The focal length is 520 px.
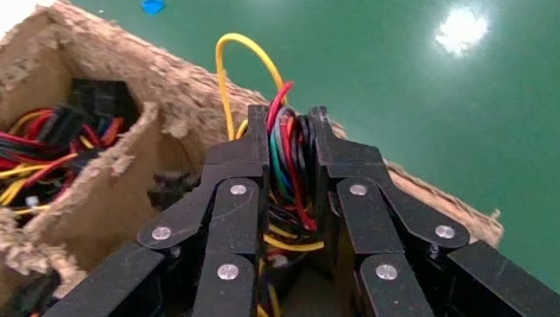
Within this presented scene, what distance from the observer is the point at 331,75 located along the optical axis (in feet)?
4.64

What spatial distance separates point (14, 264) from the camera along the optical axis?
0.736 feet

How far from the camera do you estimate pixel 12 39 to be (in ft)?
0.87

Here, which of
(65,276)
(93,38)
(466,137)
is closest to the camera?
(65,276)

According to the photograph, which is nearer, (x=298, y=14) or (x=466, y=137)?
(x=466, y=137)

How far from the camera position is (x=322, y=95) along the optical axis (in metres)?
1.38

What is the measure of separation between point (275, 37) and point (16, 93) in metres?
1.28

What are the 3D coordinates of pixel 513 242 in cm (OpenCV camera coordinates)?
(48.8, 17.5, 112.7)

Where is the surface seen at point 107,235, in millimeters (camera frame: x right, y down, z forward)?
(-86, 38, 256)

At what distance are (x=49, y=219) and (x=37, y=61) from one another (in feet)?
0.33

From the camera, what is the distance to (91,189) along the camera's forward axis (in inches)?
9.36

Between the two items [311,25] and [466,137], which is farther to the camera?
[311,25]

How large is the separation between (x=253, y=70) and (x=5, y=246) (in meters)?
1.25

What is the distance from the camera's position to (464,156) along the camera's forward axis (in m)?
1.25

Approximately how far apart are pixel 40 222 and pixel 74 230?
0.02 m

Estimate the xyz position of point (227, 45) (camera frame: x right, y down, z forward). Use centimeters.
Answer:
(-15.8, -33.3, 150.2)

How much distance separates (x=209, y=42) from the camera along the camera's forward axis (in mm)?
1526

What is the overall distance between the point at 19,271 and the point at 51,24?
0.13 m

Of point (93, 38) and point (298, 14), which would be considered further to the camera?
point (298, 14)

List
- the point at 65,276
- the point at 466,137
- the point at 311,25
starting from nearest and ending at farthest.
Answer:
the point at 65,276, the point at 466,137, the point at 311,25

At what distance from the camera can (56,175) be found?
10.46 inches

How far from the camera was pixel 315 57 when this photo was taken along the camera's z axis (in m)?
1.45

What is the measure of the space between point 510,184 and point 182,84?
1118 mm
